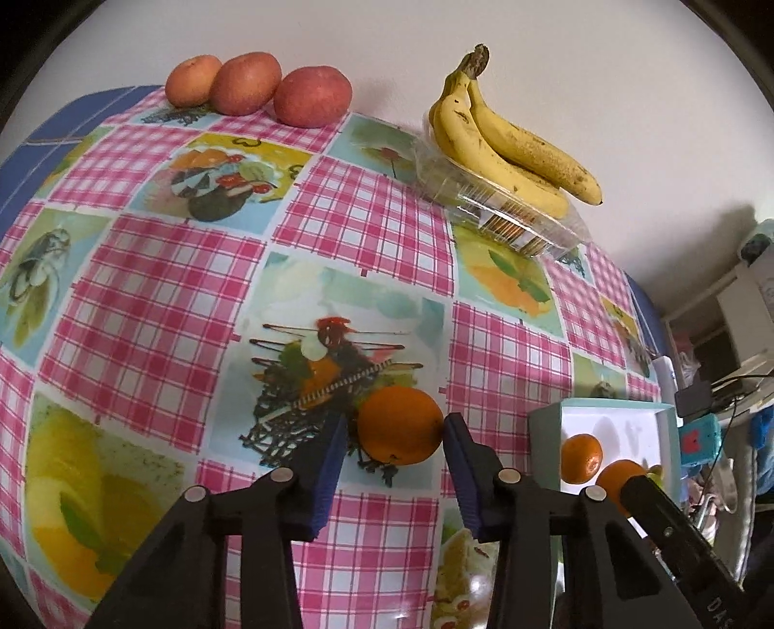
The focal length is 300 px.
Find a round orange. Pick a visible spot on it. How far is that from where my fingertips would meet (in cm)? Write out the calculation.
Where the fingertips would meet: pixel (391, 417), depth ≈ 13.1 cm
Round orange: pixel (400, 425), depth ≈ 12.0 cm
Ahead = object depth − fingertip depth = 12.0 − 13.1 = -1.1 cm
Right of the fingertips ≈ 0.4 cm
Down from the fingertips ≈ 0.1 cm
Total distance = √(ahead² + right² + down²) = √((-1.1)² + 0.4² + 0.1²) = 1.2 cm
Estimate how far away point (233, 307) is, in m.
0.143
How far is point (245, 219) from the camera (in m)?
0.164
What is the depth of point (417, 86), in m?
0.262
